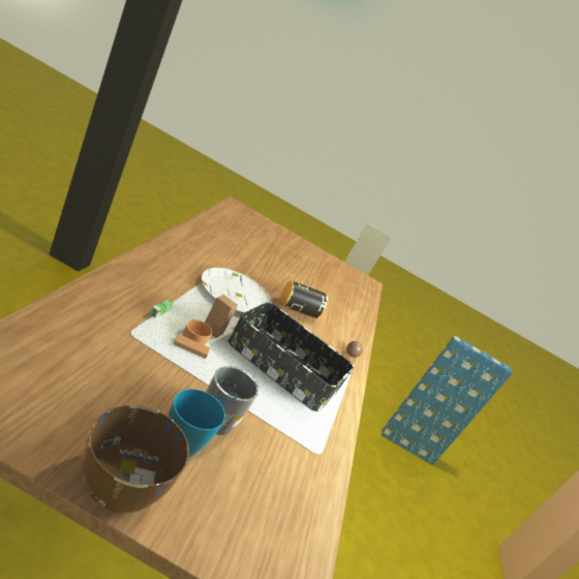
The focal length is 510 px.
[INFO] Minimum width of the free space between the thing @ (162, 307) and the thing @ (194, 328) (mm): 57
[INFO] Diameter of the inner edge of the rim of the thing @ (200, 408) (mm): 81
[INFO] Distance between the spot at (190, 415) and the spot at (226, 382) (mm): 96
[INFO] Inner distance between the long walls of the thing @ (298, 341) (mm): 132
